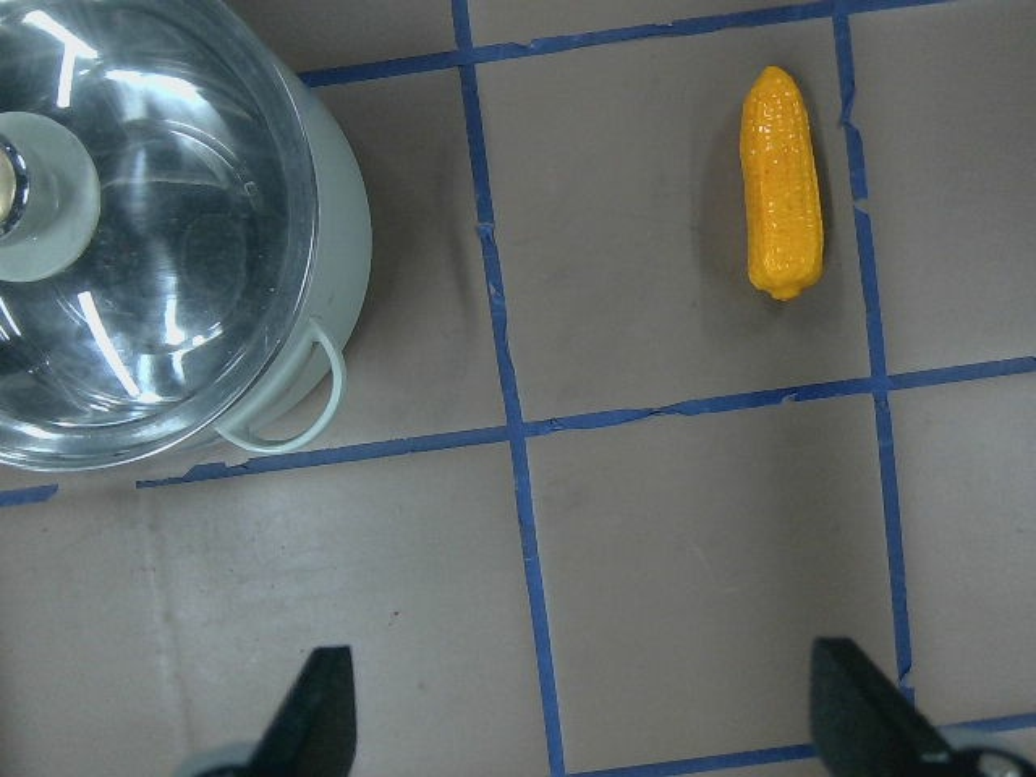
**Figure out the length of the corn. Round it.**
roughly 5 inches

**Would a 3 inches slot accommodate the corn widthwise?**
yes

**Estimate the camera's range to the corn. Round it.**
roughly 17 inches

